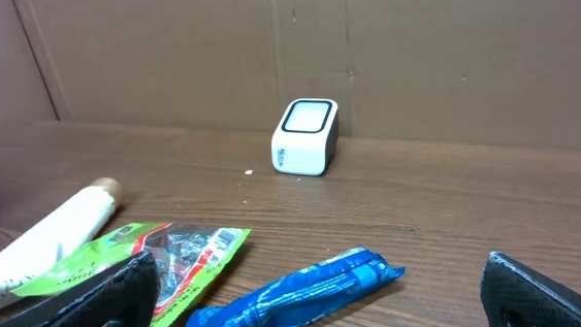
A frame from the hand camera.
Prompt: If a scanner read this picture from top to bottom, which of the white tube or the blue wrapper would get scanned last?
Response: The blue wrapper

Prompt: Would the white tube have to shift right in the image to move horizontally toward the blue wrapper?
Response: Yes

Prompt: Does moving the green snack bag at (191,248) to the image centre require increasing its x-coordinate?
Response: Yes

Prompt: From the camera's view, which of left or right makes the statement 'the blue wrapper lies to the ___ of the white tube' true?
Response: Right

